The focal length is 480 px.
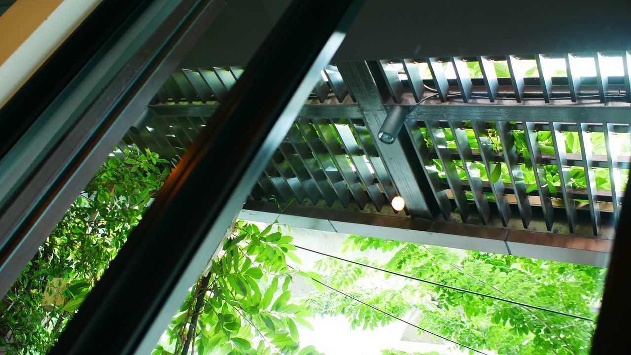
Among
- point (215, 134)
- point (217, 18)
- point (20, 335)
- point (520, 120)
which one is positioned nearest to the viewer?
point (215, 134)

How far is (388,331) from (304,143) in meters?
4.24

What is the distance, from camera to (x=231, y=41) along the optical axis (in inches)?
49.3

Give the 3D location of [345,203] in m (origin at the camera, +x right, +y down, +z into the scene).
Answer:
(0.18, 0.15, 2.79)

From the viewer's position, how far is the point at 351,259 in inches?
225

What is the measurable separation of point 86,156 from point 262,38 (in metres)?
0.56

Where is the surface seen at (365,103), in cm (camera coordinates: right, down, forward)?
(22, -32, 207)

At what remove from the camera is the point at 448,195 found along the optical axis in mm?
2516

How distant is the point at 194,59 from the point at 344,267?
4.56m

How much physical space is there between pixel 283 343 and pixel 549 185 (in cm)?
132

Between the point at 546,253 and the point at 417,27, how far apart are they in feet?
5.11

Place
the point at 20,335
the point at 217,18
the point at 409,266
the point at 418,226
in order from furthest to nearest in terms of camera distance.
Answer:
the point at 409,266
the point at 418,226
the point at 20,335
the point at 217,18

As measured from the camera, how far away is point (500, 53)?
1.12 meters

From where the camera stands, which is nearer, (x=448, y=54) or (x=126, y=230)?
(x=448, y=54)

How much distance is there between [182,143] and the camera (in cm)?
167

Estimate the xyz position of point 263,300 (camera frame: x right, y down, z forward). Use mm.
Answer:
(-172, 406, 1591)

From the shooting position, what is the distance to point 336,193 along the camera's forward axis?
8.89ft

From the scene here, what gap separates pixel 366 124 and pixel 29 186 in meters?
1.62

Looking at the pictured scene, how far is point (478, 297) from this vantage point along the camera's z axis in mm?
4125

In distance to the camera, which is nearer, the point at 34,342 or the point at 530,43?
the point at 530,43

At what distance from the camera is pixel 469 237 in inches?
95.5

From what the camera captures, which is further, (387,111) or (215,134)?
(387,111)

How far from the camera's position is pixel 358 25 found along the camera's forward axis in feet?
4.00
